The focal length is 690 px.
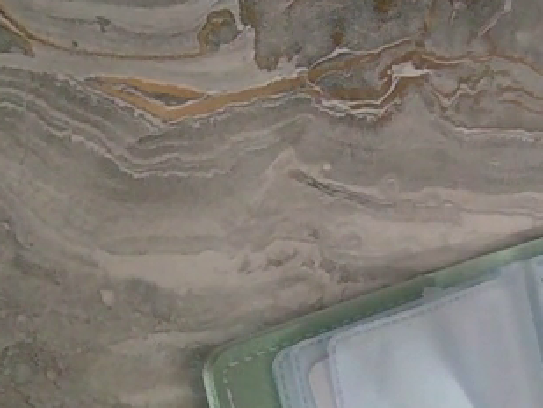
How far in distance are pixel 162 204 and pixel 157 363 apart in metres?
0.030

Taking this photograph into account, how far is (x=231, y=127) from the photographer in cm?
14.2

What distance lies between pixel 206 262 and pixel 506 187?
0.268 ft

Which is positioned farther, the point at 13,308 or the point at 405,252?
the point at 405,252

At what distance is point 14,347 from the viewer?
12.2 cm

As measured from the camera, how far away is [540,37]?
18.1cm

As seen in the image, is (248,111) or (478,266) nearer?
(248,111)

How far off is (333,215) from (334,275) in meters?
0.013

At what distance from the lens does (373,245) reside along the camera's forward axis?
15.4 cm

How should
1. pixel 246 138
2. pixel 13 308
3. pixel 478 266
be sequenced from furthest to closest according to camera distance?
pixel 478 266 → pixel 246 138 → pixel 13 308

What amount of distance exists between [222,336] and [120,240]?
2.7 centimetres

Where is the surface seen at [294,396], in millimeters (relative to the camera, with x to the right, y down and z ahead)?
(5, 39, 137)

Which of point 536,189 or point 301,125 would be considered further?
point 536,189

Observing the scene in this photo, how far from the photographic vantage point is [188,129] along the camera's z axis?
13.9cm

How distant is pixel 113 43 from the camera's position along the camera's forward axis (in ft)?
0.441

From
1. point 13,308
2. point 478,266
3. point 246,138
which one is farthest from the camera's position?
point 478,266

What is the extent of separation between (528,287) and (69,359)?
0.111 m

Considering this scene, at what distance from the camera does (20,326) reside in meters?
0.122

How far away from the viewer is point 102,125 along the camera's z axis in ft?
0.433

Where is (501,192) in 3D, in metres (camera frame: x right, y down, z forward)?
(0.058, -0.003, 0.171)

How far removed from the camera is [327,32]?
154 millimetres

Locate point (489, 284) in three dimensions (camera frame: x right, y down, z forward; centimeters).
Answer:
(5.3, 1.9, 16.3)
